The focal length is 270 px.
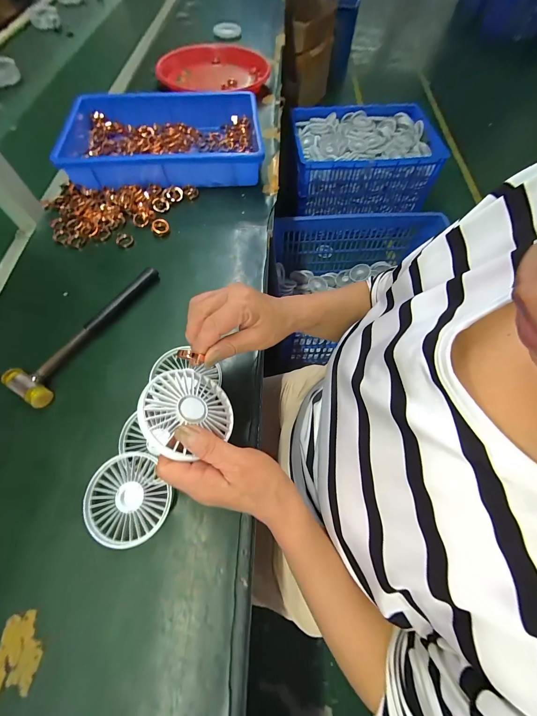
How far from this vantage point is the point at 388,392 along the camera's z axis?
0.711 feet

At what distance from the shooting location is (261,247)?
47.0 cm

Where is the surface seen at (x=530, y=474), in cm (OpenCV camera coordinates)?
(13.4, 6.0, 14.0)

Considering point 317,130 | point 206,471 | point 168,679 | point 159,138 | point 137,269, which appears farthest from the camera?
point 317,130

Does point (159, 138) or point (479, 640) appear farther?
point (159, 138)

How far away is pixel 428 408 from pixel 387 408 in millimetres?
33

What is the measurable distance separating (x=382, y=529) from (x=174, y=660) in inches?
9.25

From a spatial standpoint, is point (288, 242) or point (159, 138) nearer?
point (159, 138)

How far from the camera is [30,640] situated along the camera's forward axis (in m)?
0.253

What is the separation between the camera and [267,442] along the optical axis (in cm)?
53.8

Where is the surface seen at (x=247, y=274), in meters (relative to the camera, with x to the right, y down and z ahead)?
(-0.034, -0.136, 0.444)

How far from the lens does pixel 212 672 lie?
0.819ft

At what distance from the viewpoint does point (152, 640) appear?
0.839ft

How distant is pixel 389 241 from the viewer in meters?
1.109

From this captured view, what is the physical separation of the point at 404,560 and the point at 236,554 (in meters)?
0.180

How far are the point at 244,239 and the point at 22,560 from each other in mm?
508

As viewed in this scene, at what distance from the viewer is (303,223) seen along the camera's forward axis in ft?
3.371

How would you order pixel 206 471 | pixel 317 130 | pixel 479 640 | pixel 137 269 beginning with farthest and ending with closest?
pixel 317 130
pixel 137 269
pixel 206 471
pixel 479 640

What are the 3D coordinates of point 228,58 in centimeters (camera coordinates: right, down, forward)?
(-11.4, -86.3, 78.8)

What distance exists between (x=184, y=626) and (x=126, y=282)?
0.464 metres

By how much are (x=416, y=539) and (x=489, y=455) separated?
2.82 inches

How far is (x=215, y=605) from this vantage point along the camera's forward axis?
269mm

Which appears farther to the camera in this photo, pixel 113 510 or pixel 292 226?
pixel 292 226
